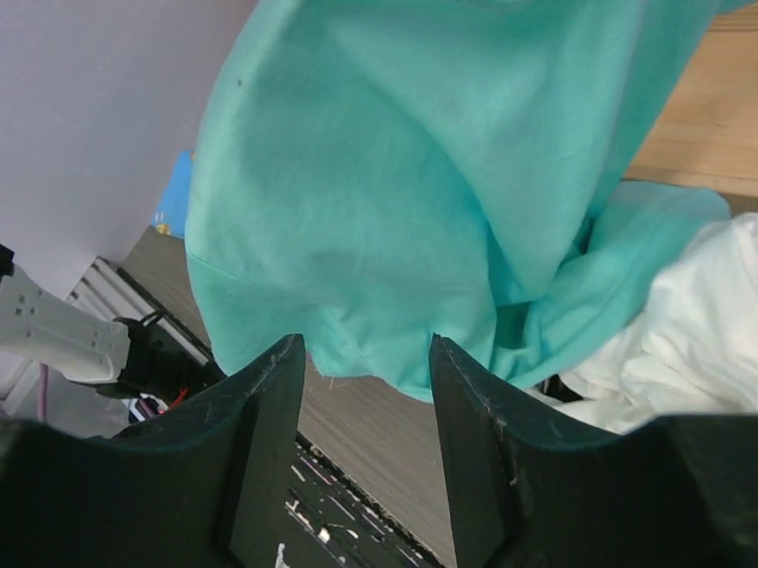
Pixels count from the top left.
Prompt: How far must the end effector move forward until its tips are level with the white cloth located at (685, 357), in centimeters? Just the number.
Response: 4.7

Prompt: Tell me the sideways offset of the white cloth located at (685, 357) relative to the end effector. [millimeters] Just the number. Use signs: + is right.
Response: 168

